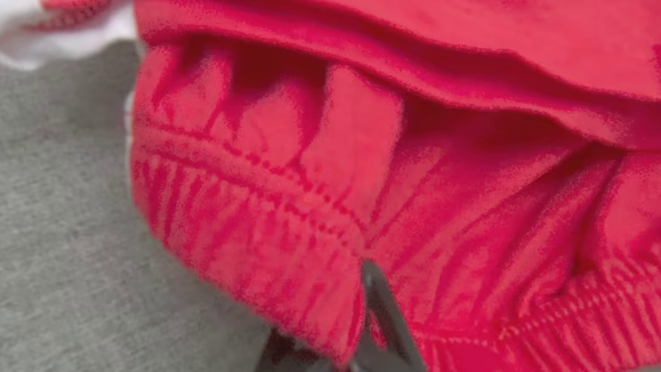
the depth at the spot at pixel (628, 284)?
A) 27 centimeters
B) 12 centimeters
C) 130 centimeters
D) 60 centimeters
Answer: B
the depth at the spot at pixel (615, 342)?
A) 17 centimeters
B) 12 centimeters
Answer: B
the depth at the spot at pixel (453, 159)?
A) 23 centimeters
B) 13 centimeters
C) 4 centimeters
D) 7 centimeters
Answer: B
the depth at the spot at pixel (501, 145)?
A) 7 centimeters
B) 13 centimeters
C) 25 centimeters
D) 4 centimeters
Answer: B
